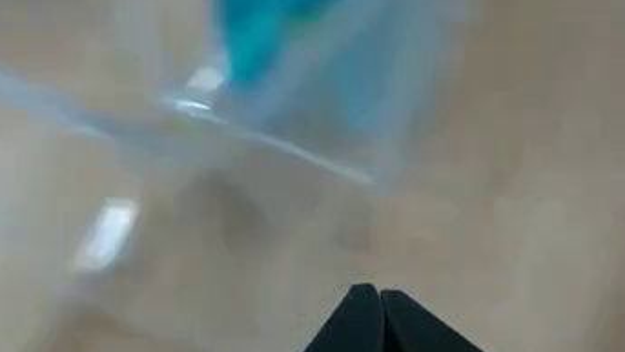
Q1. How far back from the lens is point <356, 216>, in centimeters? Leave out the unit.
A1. 15.1

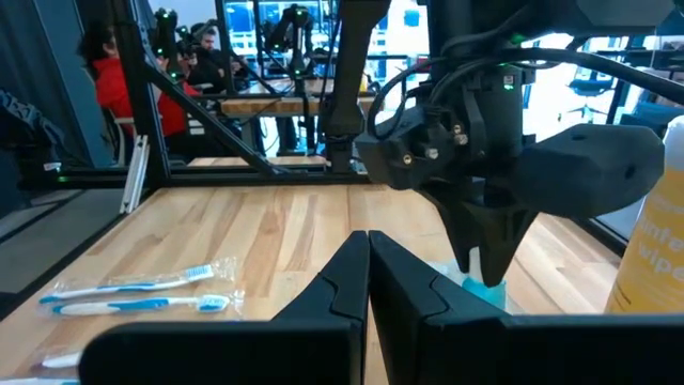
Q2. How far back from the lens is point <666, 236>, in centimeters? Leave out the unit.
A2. 22.9

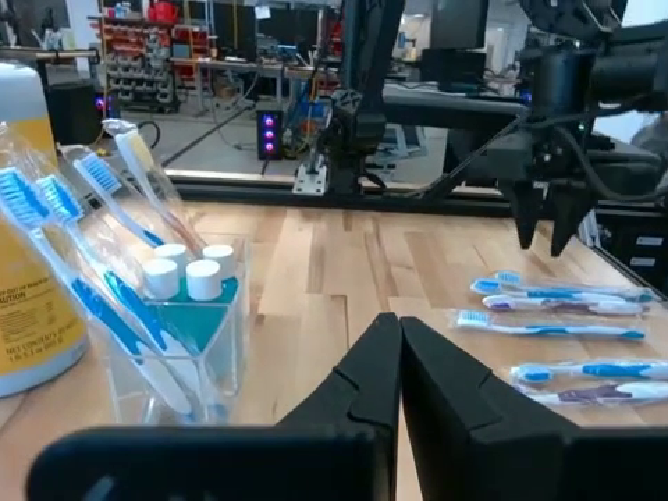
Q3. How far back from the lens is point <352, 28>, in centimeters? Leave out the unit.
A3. 61.5

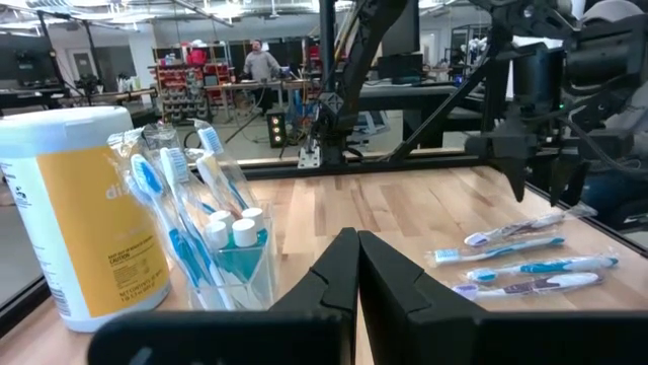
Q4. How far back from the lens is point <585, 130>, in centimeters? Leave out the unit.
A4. 37.9

